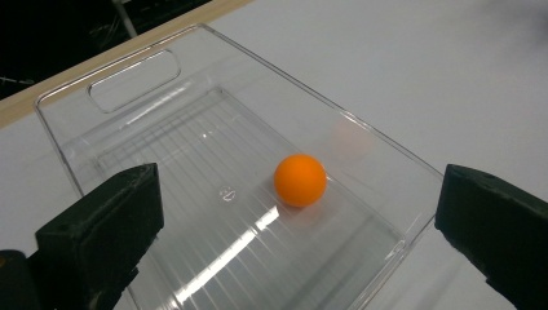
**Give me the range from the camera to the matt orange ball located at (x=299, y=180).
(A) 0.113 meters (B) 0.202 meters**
B

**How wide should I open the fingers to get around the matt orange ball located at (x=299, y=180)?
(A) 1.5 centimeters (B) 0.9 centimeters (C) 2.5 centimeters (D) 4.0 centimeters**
D

